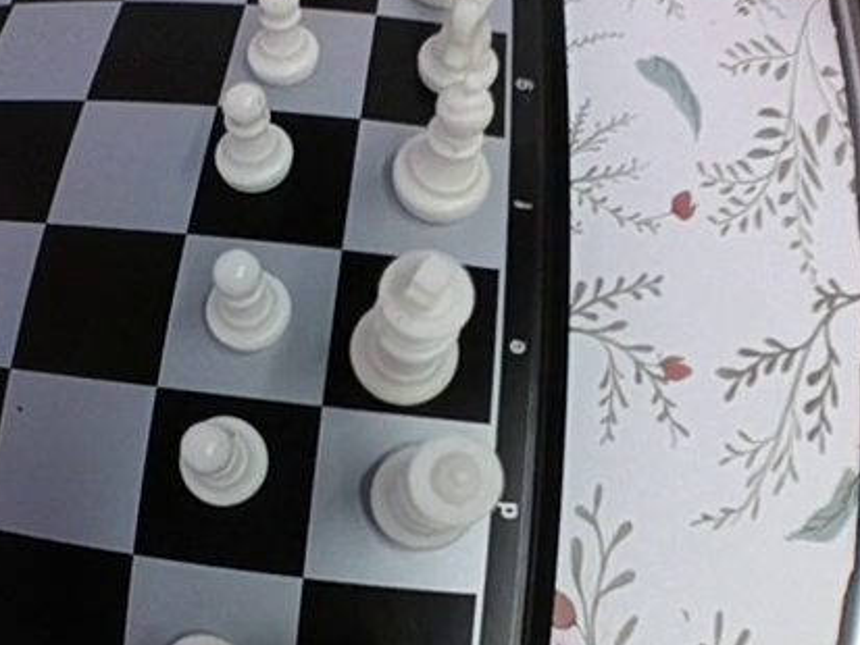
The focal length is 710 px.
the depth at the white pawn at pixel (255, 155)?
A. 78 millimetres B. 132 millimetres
B.
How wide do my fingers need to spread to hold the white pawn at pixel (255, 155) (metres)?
0.013 metres.
